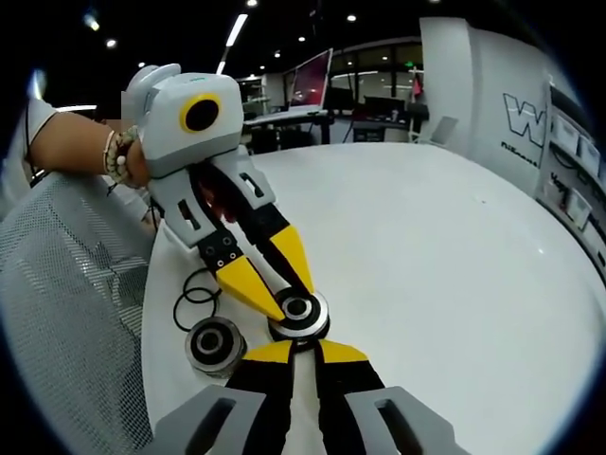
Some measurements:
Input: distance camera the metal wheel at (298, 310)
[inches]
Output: 5.0 in.
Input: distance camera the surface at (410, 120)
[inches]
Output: 71.6 in.
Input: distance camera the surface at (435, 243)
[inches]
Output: 8.1 in.
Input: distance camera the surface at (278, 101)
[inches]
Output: 174.6 in.
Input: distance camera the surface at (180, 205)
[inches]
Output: 4.4 in.
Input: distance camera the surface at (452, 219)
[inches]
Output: 9.6 in.
